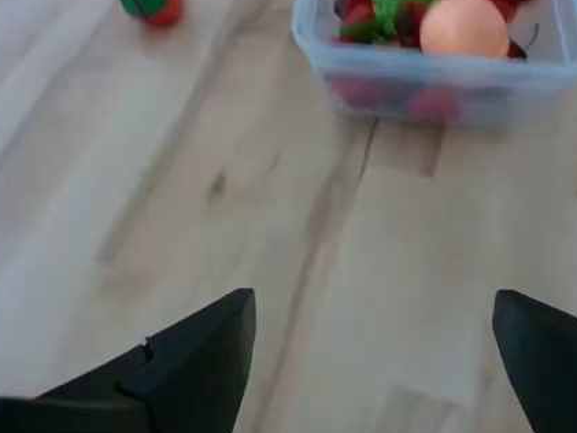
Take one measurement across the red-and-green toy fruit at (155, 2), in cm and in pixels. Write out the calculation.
Real size ~ 4.3 cm
Endpoints: (121, 2), (182, 2)
Apparent size = 182 - 121 = 61 px
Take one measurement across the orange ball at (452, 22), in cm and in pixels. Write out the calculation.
Real size ~ 5.0 cm
Endpoints: (423, 21), (506, 25)
Apparent size = sqrt((506 - 423)**2 + (25 - 21)**2) = 83 px
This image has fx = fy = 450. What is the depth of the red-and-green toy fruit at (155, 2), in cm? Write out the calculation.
Distance from the camera = focal length * real size / apparent size = 450 * 4.3 / 61 = 31.7 cm
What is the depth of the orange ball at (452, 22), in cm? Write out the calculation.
Distance from the camera = focal length * real size / apparent size = 450 * 5.0 / 83 = 27.1 cm
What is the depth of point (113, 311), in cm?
23.8
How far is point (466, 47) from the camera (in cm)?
25.9
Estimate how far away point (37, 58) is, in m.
0.323
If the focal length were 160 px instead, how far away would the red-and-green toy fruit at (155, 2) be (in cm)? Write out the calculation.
Distance from the camera = focal length * real size / apparent size = 160 * 4.3 / 61 = 11.3 cm
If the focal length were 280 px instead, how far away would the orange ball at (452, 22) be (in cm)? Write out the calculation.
Distance from the camera = focal length * real size / apparent size = 280 * 5.0 / 83 = 16.9 cm
